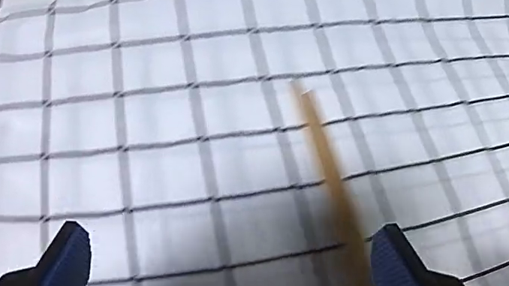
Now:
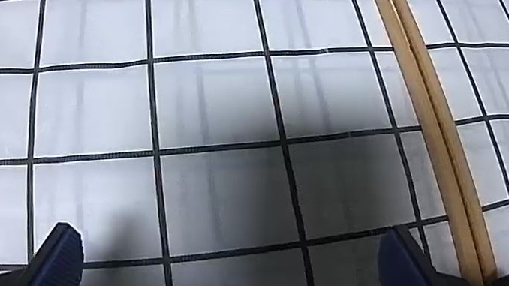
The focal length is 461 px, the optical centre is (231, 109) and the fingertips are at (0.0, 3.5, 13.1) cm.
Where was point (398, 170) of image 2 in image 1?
[313, 282]
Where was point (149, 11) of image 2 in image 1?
[125, 169]
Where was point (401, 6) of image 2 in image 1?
[324, 145]
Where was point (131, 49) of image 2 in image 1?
[114, 200]
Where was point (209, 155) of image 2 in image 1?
[175, 279]
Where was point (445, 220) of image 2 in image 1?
out of view
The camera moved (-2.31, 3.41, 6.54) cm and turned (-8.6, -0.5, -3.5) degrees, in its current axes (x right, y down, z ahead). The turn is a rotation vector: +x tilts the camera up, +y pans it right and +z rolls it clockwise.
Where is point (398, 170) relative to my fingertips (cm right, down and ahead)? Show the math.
Match in image 1: (313, 282)
Lens distortion: large, but it mostly cancels out here
With the camera's turn undone = (313, 282) rotated by (8.6, 0.5, 3.5) degrees = (305, 211)
Parallax in x = 305 − 398 = -93 px
Pixels from centre = 305 − 231 = 74 px
Depth = (focal length × move right − pixels from centre × move ahead) ÷ parallax = (461 × (-2.31) − 74 × 6.54) ÷ (-93) = (-1064.91 − 483.96) ÷ (-93) = -1548.87 ÷ (-93) = 16.7 cm
Right of the camera ≈ 6.4 cm
Down from the camera ≈ 2.3 cm
From the fingertips = (right, down, depth) − fingertips = (6.4, 2.3, 16.7) − (0.0, 3.5, 13.1) = (6.4, -1.2, 3.6) cm
If I closed now, would that point be between the fingertips? no
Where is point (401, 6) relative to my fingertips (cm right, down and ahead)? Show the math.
Match in image 1: (324, 145)
Lens distortion: too large to triangulate
Depth by eye ≈ 20.4 cm
Right of the camera ≈ 8.1 cm
Down from the camera ≈ -4.9 cm
From the fingertips = (right, down, depth) − fingertips = (8.1, -4.9, 20.4) − (0.0, 3.5, 13.1) = (8.1, -8.4, 7.3) cm
If I closed now, would that point be between the fingertips? no
